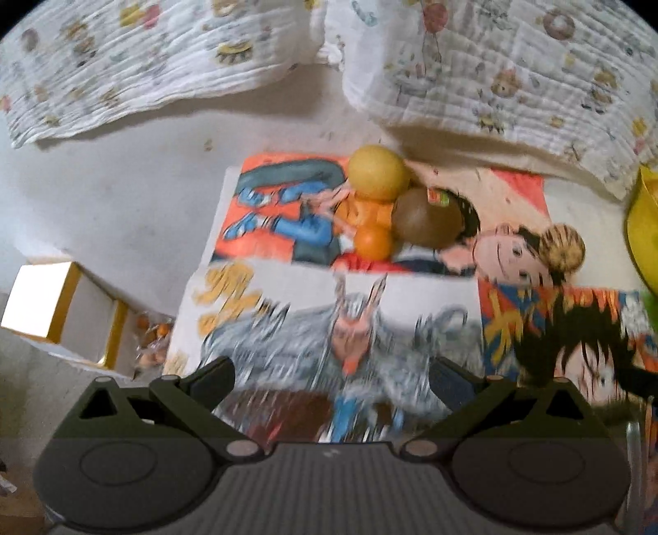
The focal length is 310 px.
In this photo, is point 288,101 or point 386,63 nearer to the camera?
point 386,63

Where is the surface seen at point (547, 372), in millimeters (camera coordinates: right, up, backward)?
(190, -77, -211)

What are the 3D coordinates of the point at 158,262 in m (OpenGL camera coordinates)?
(-0.366, 0.049, -0.569)

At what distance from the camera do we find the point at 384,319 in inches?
9.44

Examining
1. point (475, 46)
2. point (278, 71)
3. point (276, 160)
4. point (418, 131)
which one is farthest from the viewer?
point (276, 160)

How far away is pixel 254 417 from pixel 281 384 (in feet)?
0.102

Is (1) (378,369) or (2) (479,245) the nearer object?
(1) (378,369)

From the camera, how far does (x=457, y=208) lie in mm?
251

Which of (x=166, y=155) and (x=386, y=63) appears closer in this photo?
(x=386, y=63)

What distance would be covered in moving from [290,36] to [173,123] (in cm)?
18.5

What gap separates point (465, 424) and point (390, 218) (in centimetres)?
25.0

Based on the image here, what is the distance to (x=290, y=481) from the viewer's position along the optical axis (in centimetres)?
4.9

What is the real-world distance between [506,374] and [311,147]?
1.010 ft

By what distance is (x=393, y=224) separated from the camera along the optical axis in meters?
0.262

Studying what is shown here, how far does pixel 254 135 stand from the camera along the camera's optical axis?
31.4 centimetres

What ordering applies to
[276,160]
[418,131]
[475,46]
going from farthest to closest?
1. [276,160]
2. [418,131]
3. [475,46]

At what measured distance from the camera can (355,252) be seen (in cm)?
27.4

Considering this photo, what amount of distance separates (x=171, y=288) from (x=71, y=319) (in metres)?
0.321

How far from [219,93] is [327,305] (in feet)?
0.728

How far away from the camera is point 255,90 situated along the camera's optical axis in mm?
262

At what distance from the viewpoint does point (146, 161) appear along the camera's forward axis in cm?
34.0

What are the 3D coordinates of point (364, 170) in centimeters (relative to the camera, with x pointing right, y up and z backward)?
(3.1, 10.8, -27.3)

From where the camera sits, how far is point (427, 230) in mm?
247
